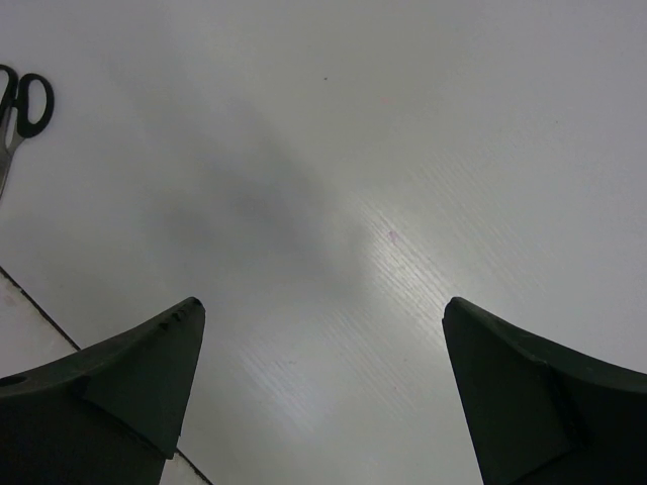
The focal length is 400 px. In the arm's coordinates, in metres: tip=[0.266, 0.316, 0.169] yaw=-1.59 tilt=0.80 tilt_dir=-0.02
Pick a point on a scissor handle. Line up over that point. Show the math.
Scissor handle: pixel (25, 128)
Where the gripper would land: (326, 264)
Offset right in the image ≈ -0.242 m
Offset up in the image ≈ 0.114 m
Image right, in the arm's axes = (cos(yaw), sin(yaw)) = (cos(-1.59), sin(-1.59)) = (-0.019, -1.000)
Image up, in the arm's axes = (-sin(yaw), cos(yaw)) = (1.000, -0.019)
Move = offset right * image right + offset up * image up = -0.242 * (-0.019, -1.000) + 0.114 * (1.000, -0.019) = (0.119, 0.240) m
Goal = tip + move = (0.266, 0.316) + (0.119, 0.240) = (0.385, 0.556) m
Length of the move = sqrt(0.119^2 + 0.240^2) = 0.268 m
Lined up to begin with (within 0.02 m)? 0.268 >= 0.02, so no
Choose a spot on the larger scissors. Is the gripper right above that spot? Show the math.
Larger scissors: pixel (16, 93)
Where the gripper would land: (326, 264)
Offset right in the image ≈ -0.248 m
Offset up in the image ≈ 0.142 m
Image right, in the arm's axes = (cos(yaw), sin(yaw)) = (cos(-1.59), sin(-1.59)) = (-0.019, -1.000)
Image up, in the arm's axes = (-sin(yaw), cos(yaw)) = (1.000, -0.019)
Move = offset right * image right + offset up * image up = -0.248 * (-0.019, -1.000) + 0.142 * (1.000, -0.019) = (0.147, 0.245) m
Goal = tip + move = (0.266, 0.316) + (0.147, 0.245) = (0.413, 0.561) m
Length of the move = sqrt(0.147^2 + 0.245^2) = 0.286 m
Lined up (within 0.02 m)? 0.286 >= 0.02, so no
